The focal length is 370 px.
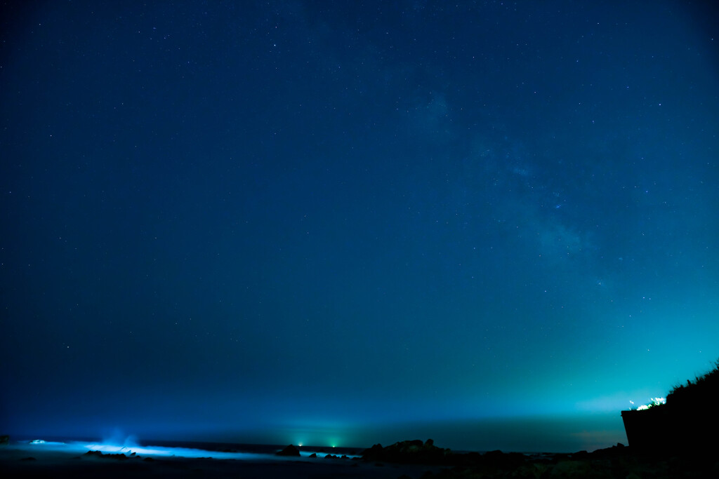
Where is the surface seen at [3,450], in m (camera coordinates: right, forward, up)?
(-44.57, 46.81, -26.43)

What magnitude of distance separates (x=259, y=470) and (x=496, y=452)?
26650 millimetres

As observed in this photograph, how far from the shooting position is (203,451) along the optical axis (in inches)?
3137

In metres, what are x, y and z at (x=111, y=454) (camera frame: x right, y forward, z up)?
(-32.27, 48.66, -28.02)

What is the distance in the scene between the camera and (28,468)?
101 ft

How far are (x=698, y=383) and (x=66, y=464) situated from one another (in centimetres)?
5177

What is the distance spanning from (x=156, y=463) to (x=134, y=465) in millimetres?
3506

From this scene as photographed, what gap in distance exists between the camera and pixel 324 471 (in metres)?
39.0

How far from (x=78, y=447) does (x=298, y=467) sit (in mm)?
51296

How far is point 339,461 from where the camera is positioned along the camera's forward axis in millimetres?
52562

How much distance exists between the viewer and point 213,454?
72.2 meters

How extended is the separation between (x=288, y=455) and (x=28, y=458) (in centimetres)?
3919

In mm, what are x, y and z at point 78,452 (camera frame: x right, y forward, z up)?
(-38737, 51688, -29477)

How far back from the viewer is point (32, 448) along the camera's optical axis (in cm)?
5412

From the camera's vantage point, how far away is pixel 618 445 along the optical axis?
106 ft

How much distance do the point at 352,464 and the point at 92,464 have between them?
2736 cm

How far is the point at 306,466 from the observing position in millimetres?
45438

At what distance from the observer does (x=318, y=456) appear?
68.6 m
